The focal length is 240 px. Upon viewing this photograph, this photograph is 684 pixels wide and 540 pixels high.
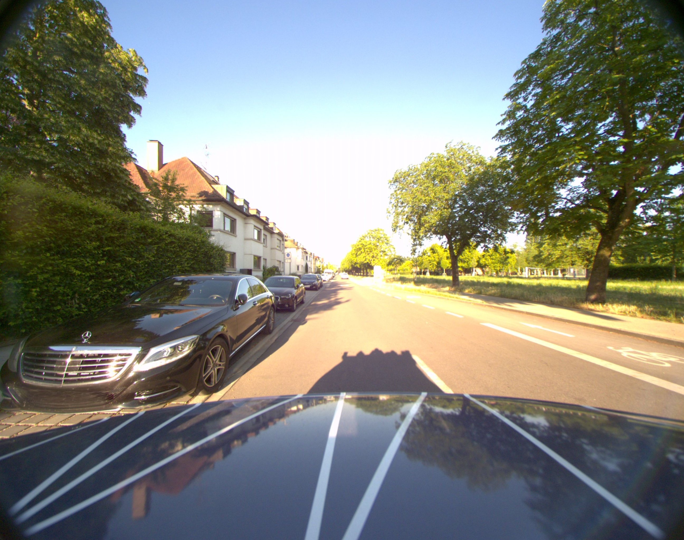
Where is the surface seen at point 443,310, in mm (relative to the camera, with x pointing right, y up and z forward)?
(4146, -1554, 9923)

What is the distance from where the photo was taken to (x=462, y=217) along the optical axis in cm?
1475

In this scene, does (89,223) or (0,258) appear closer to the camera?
(0,258)

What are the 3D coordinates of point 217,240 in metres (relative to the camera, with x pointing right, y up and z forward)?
(-9.66, 2.48, 18.39)

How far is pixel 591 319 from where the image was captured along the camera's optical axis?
23.5ft

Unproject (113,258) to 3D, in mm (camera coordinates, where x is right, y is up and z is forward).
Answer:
(-5895, 354, 6147)

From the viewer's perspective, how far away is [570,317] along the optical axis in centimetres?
747

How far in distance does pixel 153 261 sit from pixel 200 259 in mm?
2431

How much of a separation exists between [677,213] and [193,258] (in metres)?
17.7

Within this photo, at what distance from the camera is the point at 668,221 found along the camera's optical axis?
8.60 m

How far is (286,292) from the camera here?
31.8ft

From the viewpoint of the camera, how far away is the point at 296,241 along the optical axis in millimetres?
58660

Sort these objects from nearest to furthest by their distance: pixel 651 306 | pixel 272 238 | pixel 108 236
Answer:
pixel 108 236 → pixel 651 306 → pixel 272 238

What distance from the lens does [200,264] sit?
1006 centimetres

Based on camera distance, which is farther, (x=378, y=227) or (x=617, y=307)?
(x=378, y=227)

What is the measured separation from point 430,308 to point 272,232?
26175mm

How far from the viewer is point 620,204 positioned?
8146 mm

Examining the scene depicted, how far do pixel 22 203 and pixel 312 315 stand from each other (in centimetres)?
761

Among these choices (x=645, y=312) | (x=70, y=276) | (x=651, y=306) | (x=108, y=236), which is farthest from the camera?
(x=651, y=306)

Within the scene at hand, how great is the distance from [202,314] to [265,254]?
27151mm

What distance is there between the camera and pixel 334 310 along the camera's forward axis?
35.3ft

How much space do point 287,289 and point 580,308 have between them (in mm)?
10766

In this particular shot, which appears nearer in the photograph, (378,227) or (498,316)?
(498,316)
